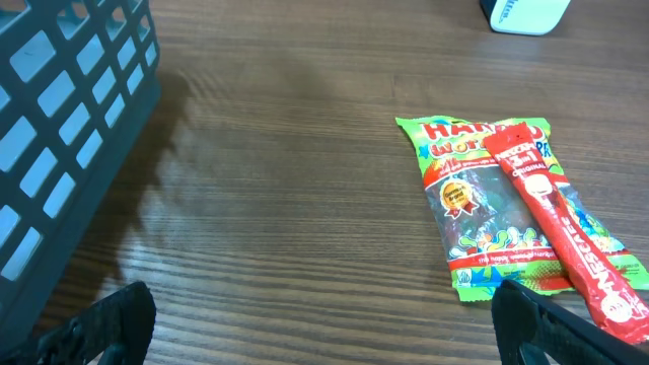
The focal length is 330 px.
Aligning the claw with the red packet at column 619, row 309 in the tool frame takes 17.5 centimetres to the right and 8.0 centimetres down.
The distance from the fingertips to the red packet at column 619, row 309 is 20.5 centimetres.
